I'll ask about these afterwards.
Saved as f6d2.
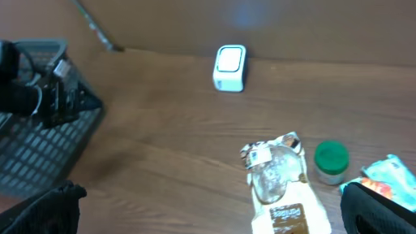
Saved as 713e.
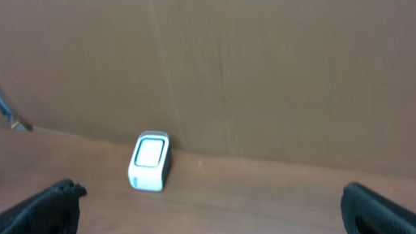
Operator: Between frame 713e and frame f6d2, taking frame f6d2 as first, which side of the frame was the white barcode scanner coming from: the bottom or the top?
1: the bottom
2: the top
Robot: 2
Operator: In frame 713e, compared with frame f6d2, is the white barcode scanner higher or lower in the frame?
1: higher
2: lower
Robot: 2
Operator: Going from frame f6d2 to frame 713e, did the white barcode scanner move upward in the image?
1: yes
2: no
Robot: 2
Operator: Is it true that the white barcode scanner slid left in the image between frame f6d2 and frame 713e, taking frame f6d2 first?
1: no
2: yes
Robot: 2
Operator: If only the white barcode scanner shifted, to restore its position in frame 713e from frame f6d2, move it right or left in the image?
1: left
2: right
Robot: 1
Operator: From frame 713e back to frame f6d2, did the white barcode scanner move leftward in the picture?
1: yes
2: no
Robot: 2
